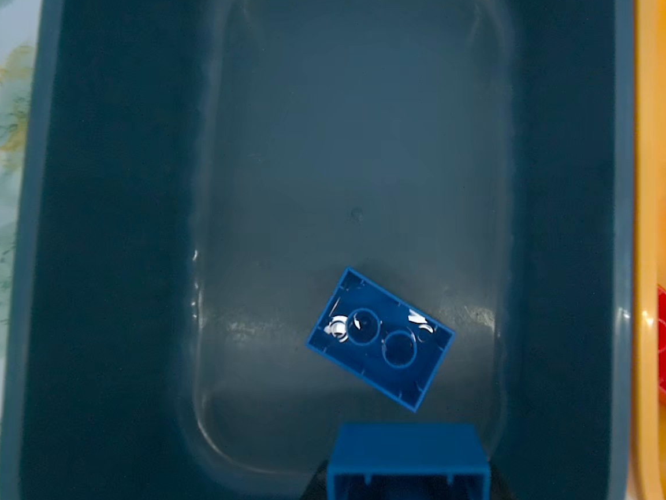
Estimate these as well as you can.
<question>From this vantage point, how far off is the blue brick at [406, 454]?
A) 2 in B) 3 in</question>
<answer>B)</answer>
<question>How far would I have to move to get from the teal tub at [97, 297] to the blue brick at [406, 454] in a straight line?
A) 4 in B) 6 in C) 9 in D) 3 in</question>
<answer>A)</answer>
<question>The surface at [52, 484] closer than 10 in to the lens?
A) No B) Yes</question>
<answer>B)</answer>
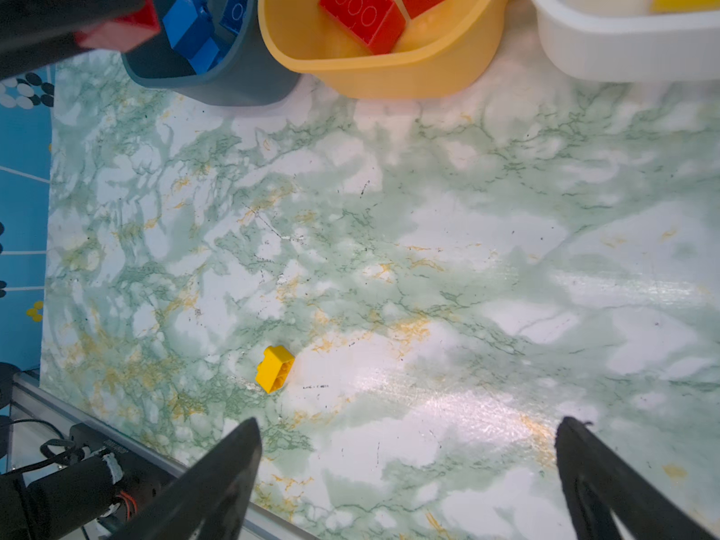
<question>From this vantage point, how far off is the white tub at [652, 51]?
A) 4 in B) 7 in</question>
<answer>A)</answer>
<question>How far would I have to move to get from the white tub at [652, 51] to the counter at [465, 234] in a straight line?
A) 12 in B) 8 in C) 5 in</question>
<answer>C)</answer>
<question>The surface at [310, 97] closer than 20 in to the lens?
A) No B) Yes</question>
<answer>B)</answer>
